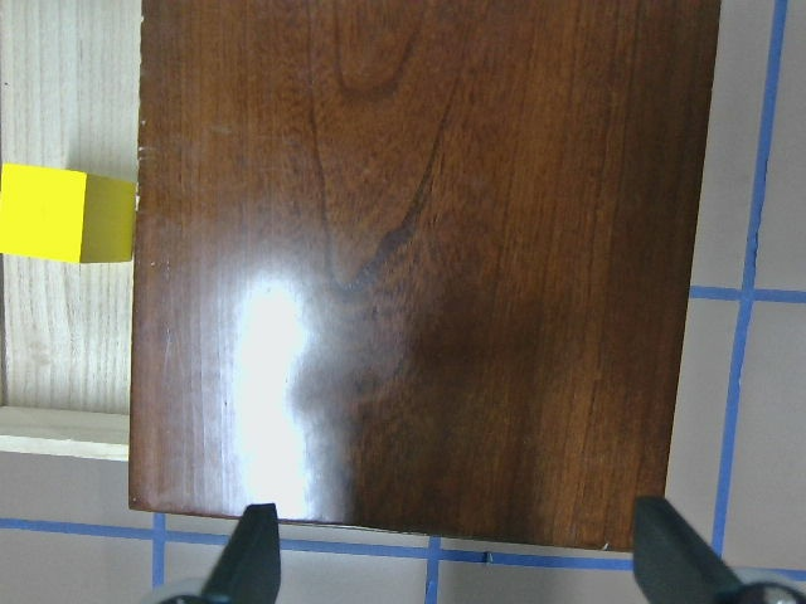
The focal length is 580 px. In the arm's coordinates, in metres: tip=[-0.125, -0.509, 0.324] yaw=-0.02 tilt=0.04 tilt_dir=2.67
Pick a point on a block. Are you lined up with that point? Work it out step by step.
Block: at (59, 214)
Going straight down, the gripper lands at: (441, 406)
Error right in the picture ~ -0.211 m
Error up in the picture ~ 0.094 m
Picture right, in the arm's axes = (cos(yaw), sin(yaw)) = (cos(-0.02), sin(-0.02)) = (1.000, -0.020)
Picture up, in the arm's axes = (-sin(yaw), cos(yaw)) = (0.020, 1.000)
Move = error right * picture right + error up * picture up = -0.211 * (1.000, -0.020) + 0.094 * (0.020, 1.000) = (-0.209, 0.098) m
Target = tip + move = (-0.125, -0.509) + (-0.209, 0.098) = (-0.334, -0.411) m
Length of the move = sqrt((-0.209)**2 + 0.098**2) = 0.231 m
Lined up (within 0.02 m)? 0.231 >= 0.02, so no
